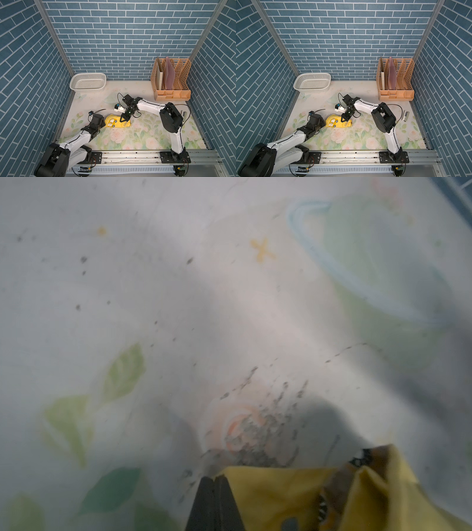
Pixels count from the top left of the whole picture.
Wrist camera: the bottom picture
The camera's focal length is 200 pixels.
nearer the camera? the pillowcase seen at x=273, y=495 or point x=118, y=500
The nearer one is point x=118, y=500.
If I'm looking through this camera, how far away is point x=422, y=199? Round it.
Roughly 34 cm.
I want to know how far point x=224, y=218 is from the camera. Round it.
Estimated at 16 cm.
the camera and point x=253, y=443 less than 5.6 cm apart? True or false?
False
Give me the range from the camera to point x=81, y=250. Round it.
It's about 10 cm away.
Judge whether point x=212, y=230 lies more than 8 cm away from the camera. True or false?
True
